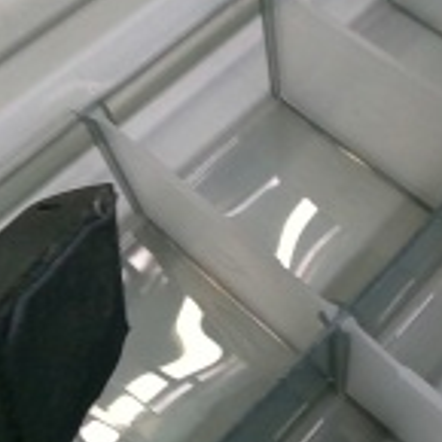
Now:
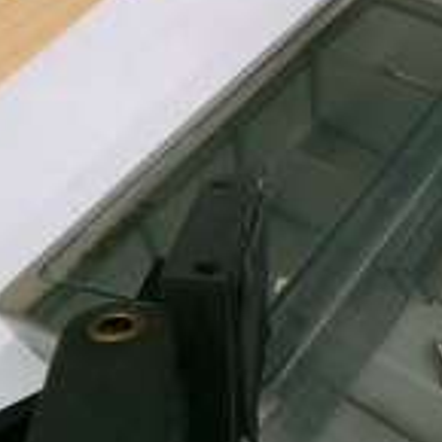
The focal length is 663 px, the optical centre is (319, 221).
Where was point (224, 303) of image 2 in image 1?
on the gripper
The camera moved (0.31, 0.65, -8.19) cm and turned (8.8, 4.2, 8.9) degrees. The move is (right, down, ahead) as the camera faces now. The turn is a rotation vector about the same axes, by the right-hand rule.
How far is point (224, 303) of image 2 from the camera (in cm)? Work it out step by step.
Same point in image 1: it moves with the camera, so can't triangulate
Depth by eye ≈ 7.6 cm
